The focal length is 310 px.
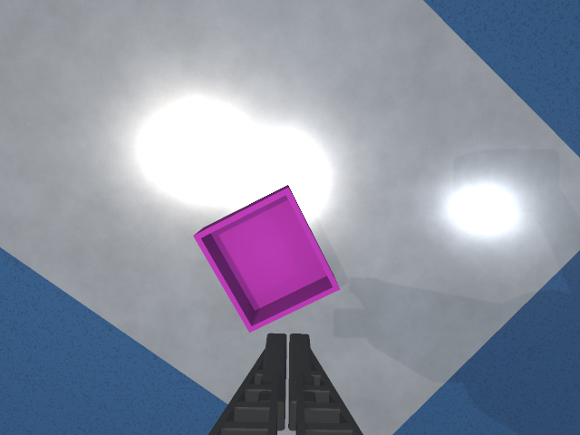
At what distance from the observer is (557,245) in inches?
10.81

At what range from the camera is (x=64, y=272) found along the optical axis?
0.271 meters

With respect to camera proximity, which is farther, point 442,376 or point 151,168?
point 442,376

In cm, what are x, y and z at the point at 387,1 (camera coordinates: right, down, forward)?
(7.5, -16.7, 23.7)

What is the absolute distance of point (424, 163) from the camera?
0.260m

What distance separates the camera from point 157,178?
10.15 inches

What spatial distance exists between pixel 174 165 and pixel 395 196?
190 mm

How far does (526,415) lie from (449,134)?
0.293 m

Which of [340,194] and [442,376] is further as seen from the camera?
[442,376]

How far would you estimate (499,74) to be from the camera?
0.250 m

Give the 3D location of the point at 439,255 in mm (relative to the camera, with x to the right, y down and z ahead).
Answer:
(134, 34, 274)

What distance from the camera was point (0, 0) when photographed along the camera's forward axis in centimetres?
23.2

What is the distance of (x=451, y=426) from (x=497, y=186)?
242 millimetres

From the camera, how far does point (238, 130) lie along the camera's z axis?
9.93 inches

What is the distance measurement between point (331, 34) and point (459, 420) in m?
0.379

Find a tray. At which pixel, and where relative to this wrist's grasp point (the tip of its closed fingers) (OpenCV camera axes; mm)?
[267,259], offset (-19, -19, 134)

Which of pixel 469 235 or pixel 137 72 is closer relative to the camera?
pixel 137 72

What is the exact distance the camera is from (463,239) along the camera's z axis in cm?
27.2
